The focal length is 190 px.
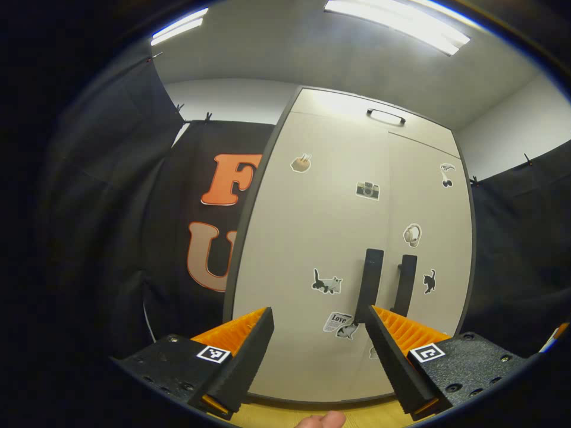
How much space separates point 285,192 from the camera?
338mm

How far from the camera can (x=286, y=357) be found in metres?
0.249

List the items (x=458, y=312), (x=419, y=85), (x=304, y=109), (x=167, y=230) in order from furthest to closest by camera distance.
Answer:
(x=419, y=85), (x=167, y=230), (x=304, y=109), (x=458, y=312)

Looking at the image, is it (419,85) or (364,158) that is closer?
(364,158)

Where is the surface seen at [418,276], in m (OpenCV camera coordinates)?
(0.237, 0.133, 0.267)

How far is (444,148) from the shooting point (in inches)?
13.96

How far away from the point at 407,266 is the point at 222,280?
28.96 inches

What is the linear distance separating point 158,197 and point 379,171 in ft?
3.193

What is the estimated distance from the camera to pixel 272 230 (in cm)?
31.8

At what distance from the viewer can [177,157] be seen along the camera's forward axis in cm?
89.4

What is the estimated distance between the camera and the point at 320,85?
1.439 m

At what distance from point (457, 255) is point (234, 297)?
1.476 feet

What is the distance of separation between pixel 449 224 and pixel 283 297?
0.369 metres

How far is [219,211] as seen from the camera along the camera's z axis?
82.8 centimetres

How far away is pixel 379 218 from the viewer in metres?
0.309

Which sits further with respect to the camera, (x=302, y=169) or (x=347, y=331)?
(x=302, y=169)

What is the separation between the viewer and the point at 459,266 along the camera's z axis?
0.846 feet

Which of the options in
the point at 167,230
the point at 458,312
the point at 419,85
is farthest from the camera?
the point at 419,85

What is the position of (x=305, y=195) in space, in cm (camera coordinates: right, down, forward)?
(3.5, -3.8, 33.3)

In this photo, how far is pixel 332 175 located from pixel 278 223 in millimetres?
143

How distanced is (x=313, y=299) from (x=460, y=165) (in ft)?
1.711

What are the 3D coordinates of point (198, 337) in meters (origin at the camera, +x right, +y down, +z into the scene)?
(-0.058, 0.083, 0.083)
